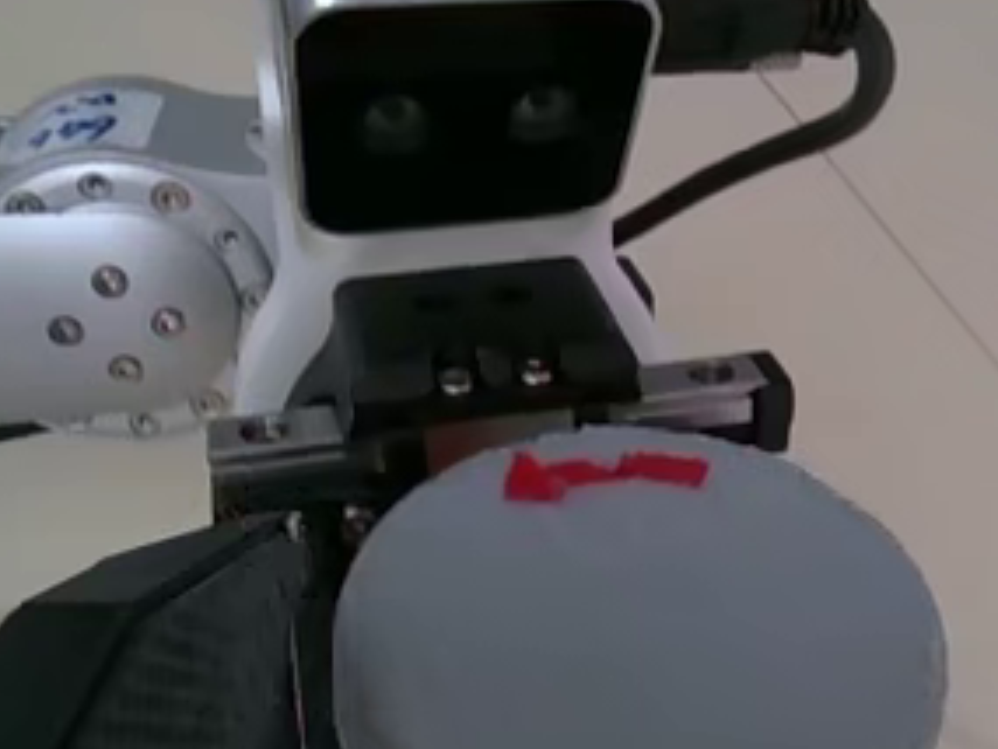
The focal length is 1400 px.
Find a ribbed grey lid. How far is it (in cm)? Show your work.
Pixel: (642, 708)
Opposite edges: (337, 682), (943, 682)
Apparent span = 943 - 337 = 606 px
True span ≈ 4.6 cm
Depth = focal length × true span / apparent span = 1400 × 4.6 / 606 = 10.6 cm
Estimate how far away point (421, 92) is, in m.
0.16
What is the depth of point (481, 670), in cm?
10.3
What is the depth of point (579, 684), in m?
0.10
